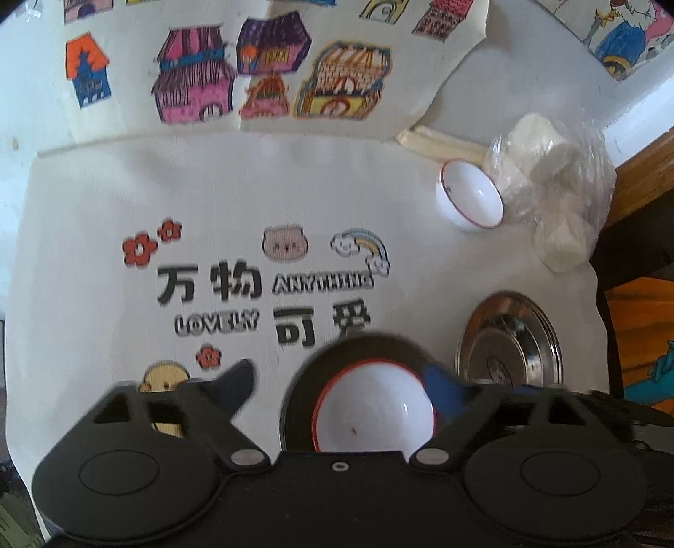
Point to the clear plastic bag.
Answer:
(552, 185)

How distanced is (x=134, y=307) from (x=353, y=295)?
0.590 ft

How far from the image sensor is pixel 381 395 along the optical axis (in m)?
0.201

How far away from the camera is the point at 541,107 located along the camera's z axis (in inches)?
11.48

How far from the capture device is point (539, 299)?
1.125ft

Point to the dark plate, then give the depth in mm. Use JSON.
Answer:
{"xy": [301, 396], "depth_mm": 176}

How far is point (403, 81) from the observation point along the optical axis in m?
0.259

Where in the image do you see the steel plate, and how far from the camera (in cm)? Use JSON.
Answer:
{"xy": [510, 350], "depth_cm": 29.2}

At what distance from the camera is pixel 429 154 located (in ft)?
1.102

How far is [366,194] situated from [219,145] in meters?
0.153

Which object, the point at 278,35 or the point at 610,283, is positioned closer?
the point at 278,35

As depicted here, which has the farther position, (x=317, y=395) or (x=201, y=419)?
(x=317, y=395)

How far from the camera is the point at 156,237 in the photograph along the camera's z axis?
0.225 m

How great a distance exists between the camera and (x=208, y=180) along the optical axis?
0.830 feet

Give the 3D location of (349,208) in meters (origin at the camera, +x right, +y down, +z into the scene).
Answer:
(0.009, -0.077, 0.291)

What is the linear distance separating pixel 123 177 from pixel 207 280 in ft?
0.447

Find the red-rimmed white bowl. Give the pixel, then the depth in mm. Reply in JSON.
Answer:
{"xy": [373, 411], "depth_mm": 202}

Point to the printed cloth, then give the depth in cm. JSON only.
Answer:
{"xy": [92, 219], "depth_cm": 20.8}

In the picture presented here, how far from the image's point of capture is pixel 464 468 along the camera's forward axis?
5.3 cm

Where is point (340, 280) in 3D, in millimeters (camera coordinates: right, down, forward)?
(1, -9, 266)

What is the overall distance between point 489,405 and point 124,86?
32.8 centimetres

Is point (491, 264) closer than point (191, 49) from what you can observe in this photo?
No
